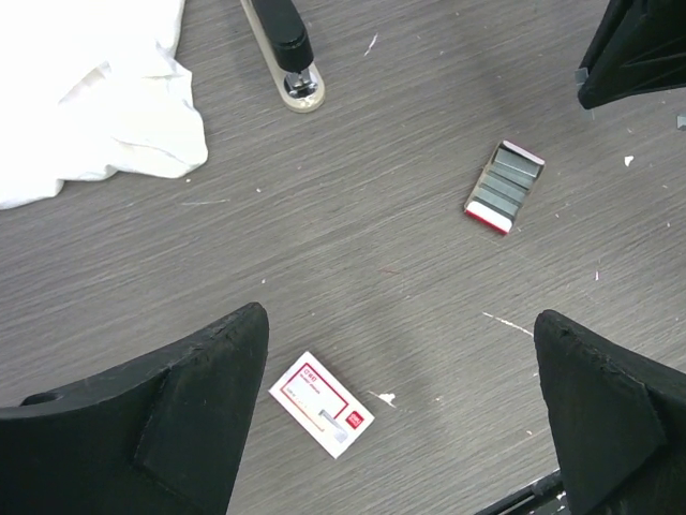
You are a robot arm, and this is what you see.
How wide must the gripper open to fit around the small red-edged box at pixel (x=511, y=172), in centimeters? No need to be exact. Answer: About 4 cm.
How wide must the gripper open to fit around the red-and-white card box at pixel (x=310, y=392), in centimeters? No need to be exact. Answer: About 4 cm.
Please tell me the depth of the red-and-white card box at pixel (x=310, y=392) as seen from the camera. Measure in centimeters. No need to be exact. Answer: About 32 cm.
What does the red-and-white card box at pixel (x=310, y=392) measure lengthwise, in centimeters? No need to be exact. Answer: About 7 cm.
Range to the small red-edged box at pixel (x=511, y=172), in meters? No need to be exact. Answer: About 0.38 m.
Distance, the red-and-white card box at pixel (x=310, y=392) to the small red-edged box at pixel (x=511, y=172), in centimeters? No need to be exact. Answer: About 23 cm.
